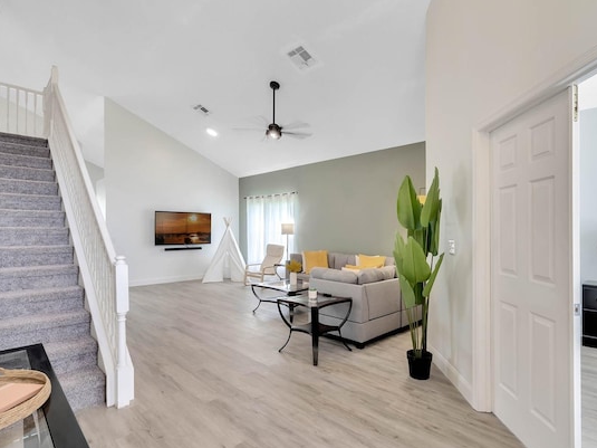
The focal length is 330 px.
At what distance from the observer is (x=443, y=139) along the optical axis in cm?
300

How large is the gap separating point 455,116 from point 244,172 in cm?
680

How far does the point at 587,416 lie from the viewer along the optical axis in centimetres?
211

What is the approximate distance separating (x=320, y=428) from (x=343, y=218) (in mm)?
5022

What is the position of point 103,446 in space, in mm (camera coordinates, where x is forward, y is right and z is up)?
(1998, -1150, -1315)

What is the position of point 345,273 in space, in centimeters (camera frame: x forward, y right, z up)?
(382, 56, -58)

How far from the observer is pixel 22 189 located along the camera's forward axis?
12.4ft

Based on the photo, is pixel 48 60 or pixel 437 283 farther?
pixel 48 60

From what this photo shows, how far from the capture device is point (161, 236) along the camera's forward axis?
25.5 ft

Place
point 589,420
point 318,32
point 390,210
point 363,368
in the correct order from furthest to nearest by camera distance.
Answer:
point 390,210
point 318,32
point 363,368
point 589,420

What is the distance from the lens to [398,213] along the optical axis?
2806 mm

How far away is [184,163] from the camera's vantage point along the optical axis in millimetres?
8269

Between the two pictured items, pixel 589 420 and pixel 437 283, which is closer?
pixel 589 420

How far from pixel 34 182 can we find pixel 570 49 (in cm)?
483

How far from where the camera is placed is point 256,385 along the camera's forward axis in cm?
271

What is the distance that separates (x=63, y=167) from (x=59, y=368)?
7.60 ft

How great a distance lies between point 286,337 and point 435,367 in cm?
170

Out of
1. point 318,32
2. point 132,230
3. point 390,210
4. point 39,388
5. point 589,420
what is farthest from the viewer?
point 132,230

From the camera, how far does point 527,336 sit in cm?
184

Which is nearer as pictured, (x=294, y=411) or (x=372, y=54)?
(x=294, y=411)

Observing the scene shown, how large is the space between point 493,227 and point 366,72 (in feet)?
10.1

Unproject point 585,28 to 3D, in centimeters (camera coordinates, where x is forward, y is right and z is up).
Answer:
(137, 126, 85)

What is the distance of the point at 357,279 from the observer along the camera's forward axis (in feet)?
12.1
